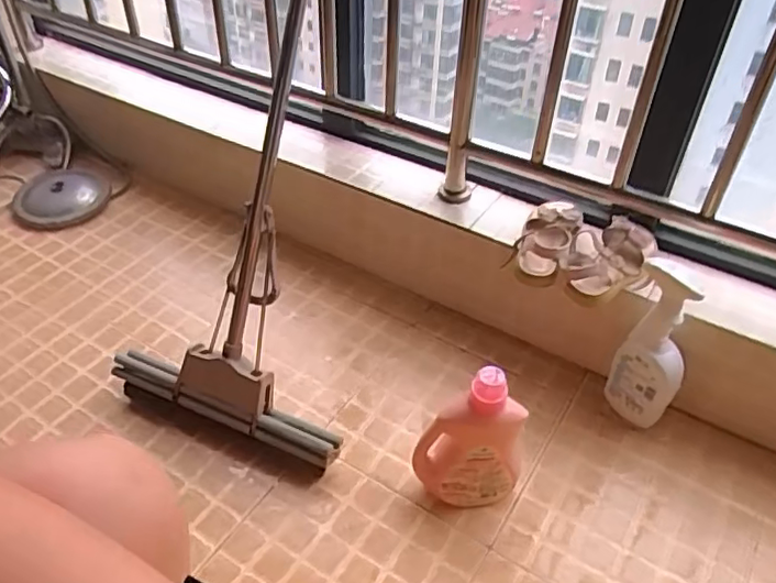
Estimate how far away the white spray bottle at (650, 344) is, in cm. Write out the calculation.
Edge pixels: (680, 266), (629, 422)
True size ≈ 25.1 cm
Size in pixels = √((680 - 629)² + (422 - 266)²) = 164 px
Focal length ≈ 650 px
Distance from the camera = focal length × true size / size in pixels = 650 × 25.1 / 164 = 99.5 cm
